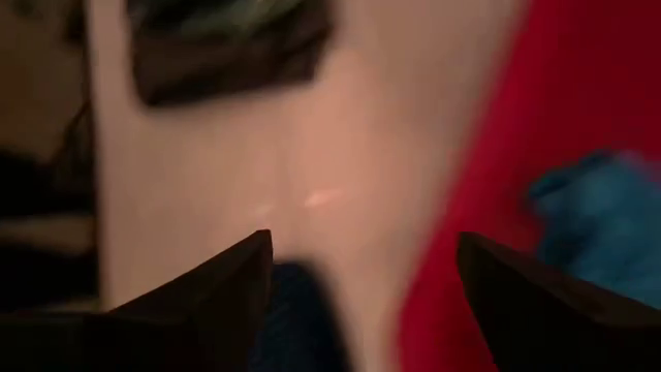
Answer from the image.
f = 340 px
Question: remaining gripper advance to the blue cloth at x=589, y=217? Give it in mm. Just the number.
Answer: 156

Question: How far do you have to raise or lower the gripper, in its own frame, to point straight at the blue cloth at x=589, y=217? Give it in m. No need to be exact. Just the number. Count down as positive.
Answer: +0.06

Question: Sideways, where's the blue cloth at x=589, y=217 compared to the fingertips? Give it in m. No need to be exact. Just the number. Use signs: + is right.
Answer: +0.20

